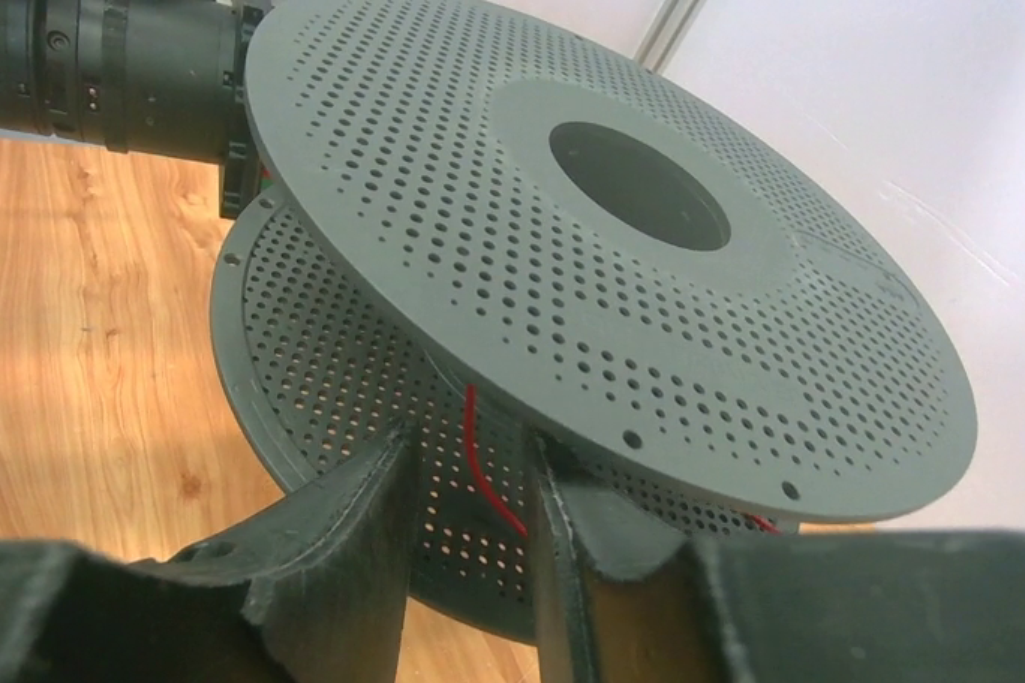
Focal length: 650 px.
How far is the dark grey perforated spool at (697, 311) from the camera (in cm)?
13.1
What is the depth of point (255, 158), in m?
0.21
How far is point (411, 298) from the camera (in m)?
0.10
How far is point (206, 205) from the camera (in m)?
0.56
